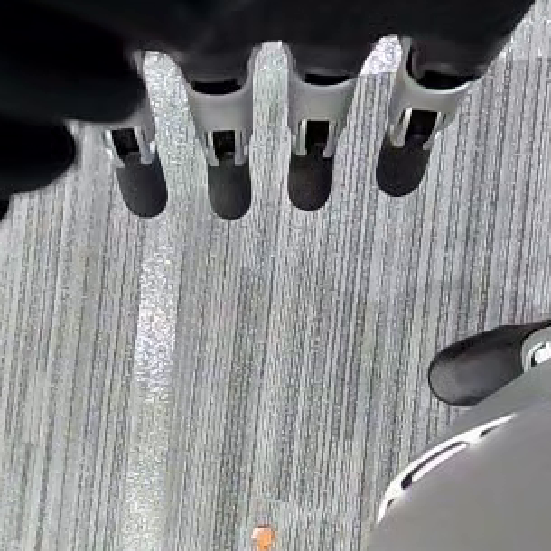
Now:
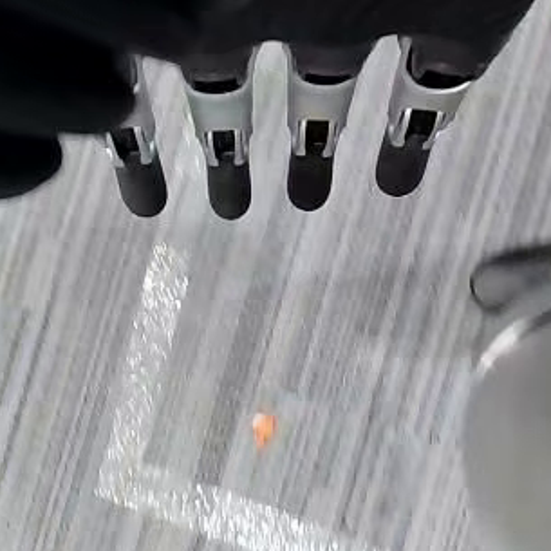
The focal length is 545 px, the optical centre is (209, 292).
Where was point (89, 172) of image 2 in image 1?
[65, 309]
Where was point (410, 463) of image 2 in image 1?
out of view
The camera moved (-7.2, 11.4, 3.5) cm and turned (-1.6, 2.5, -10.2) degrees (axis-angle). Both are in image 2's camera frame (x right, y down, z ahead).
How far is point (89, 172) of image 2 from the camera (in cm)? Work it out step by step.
In image 1: (65, 309)
Lens distortion: small
Without the rotation = (65, 309) rotated by (1.6, -2.5, 10.2) degrees = (40, 266)
Parallax in y = 266 - 172 = 94 px
Pixels from centre = 266 - 292 = -26 px
Depth = (focal length * move down - pixels from centre * move ahead) / parallax = (545 * 11.4 - (-26) * 3.5) / 94 = (6213 - (-91)) / 94 = 6304 / 94 = 67.1 cm
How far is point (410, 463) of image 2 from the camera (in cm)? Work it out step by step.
In image 1: out of view, so can't triangulate
Estimated depth: about 52.3 cm
